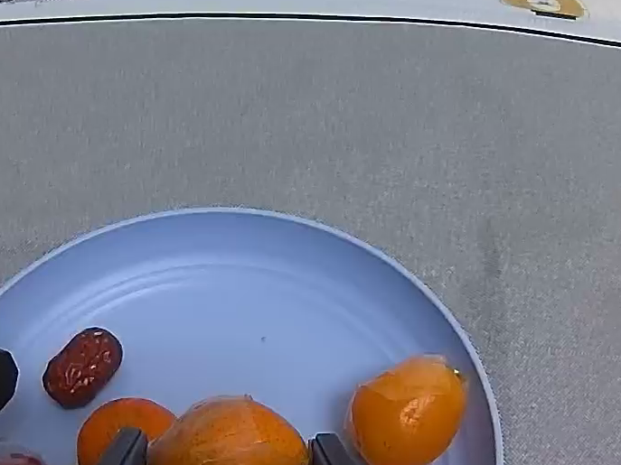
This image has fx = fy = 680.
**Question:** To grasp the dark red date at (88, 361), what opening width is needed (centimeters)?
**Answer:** 2 centimetres.

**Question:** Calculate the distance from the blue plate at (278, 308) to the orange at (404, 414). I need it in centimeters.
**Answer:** 8 centimetres.

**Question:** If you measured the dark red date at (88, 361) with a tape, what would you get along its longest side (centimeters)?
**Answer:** 3 centimetres.

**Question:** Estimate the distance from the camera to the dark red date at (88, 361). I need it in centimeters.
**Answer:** 25 centimetres.

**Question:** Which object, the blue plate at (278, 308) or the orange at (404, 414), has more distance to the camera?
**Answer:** The blue plate.

